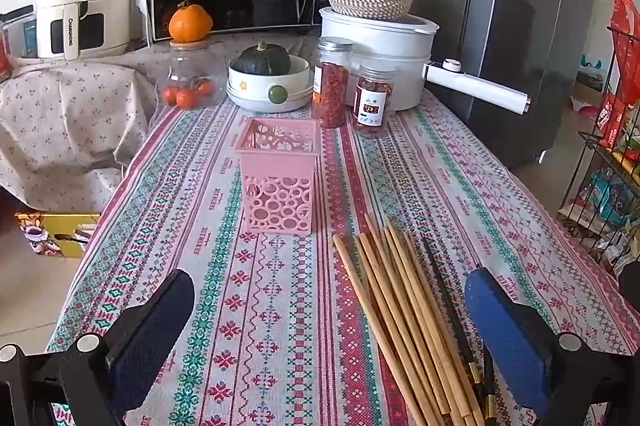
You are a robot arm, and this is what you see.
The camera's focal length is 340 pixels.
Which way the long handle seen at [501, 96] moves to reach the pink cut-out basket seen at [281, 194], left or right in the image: left.
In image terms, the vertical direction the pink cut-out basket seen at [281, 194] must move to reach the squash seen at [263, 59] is up.
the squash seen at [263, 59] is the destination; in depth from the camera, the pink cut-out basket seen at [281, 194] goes farther
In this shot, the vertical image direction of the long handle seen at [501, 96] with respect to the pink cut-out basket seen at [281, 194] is up.
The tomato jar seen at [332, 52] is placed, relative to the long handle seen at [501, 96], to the left in this shot.
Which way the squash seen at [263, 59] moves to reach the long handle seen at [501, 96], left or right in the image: right.
